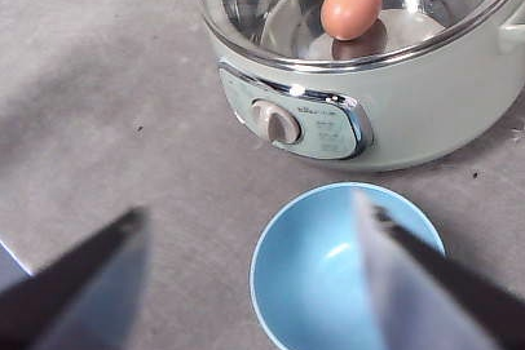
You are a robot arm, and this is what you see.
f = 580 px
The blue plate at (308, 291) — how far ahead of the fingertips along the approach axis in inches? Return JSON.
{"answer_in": 8.2}

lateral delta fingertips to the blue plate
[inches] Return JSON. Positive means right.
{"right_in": 1.4}

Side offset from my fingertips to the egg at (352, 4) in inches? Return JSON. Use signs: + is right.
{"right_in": 2.9}

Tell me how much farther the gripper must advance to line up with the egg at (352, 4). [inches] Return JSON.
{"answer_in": 13.1}

